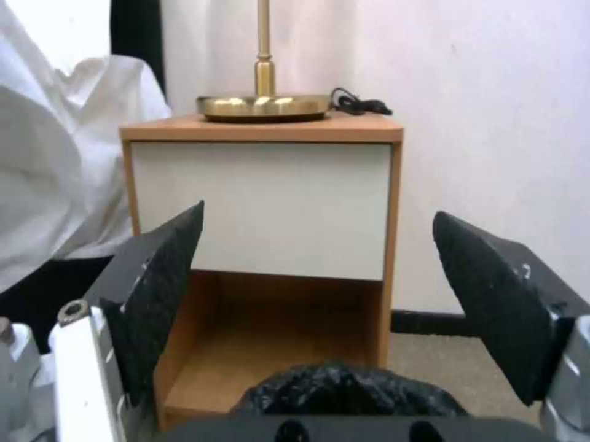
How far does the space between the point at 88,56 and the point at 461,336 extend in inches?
35.96

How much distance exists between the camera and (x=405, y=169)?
707 mm

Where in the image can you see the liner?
(344, 387)

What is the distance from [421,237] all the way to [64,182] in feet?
2.32

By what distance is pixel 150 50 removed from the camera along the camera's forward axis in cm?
67.6

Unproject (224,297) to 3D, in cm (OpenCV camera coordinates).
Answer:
(-17.8, 14.9, 75.8)

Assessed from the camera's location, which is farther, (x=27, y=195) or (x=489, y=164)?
(x=489, y=164)

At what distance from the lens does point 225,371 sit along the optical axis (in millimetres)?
588

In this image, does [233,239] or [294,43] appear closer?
[233,239]

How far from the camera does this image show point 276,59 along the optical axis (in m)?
0.69

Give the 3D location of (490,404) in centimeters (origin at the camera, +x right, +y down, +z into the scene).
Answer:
(40.9, 29.0, 61.4)

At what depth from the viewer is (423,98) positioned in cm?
66.9

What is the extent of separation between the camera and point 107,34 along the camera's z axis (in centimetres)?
49.2

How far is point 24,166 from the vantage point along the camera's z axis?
0.25m

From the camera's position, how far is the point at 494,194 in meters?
0.69

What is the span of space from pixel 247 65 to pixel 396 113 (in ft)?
1.17

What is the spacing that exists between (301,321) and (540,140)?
62.0 cm

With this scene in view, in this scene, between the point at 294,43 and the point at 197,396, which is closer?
the point at 197,396
